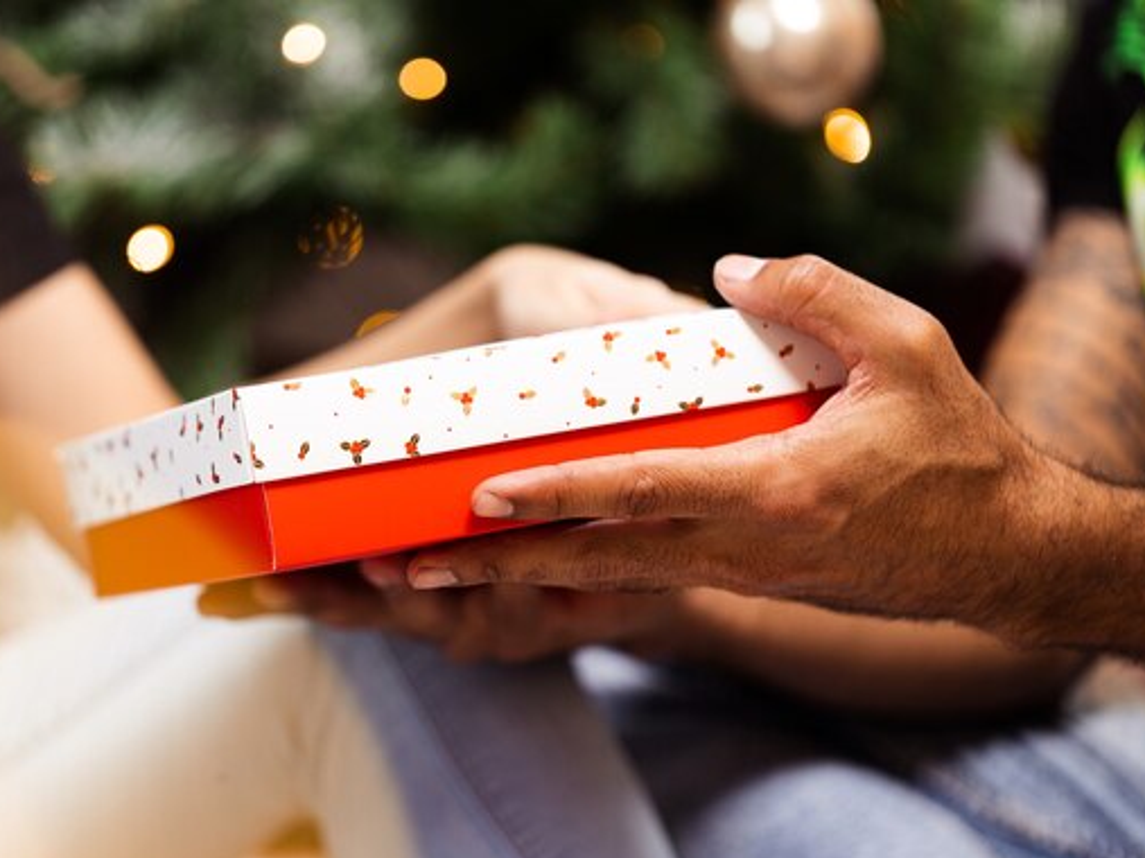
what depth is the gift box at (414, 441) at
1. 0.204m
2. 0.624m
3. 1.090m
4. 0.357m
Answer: 2. 0.624m
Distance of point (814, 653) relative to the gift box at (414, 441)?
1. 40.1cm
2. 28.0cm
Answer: 2. 28.0cm
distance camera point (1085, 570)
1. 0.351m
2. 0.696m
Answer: 2. 0.696m
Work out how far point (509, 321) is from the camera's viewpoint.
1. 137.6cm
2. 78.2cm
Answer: 2. 78.2cm
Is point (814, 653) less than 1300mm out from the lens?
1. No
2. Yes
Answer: 2. Yes
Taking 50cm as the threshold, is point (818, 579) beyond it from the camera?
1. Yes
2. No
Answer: 1. Yes
